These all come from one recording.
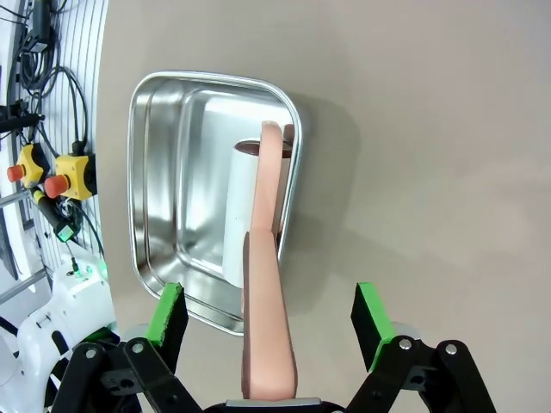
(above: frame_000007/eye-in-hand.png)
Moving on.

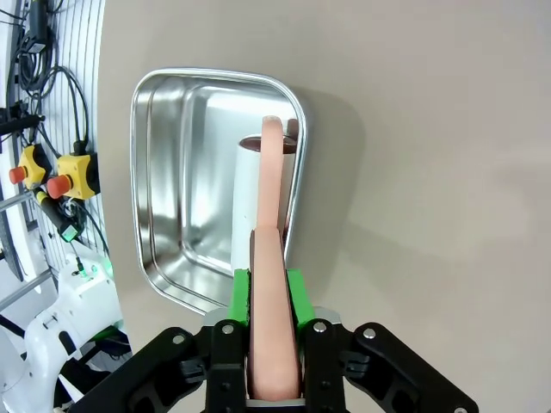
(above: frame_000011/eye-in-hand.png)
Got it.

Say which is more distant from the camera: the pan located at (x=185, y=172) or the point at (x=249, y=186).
The pan located at (x=185, y=172).
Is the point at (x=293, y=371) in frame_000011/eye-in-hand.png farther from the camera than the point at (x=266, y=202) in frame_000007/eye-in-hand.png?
Nope.
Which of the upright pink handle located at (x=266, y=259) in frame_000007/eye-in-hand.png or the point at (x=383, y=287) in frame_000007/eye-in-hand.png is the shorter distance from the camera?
The upright pink handle located at (x=266, y=259) in frame_000007/eye-in-hand.png.
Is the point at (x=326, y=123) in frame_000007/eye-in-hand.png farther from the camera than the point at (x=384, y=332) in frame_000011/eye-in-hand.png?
Yep.
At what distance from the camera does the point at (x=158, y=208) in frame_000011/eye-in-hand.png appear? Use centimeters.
25.2 centimetres.
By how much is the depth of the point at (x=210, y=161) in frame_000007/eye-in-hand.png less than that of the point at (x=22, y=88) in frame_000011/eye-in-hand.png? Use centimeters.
27.3 centimetres.
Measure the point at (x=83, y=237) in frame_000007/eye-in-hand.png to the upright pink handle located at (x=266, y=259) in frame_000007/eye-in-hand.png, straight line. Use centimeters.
63.8 centimetres.
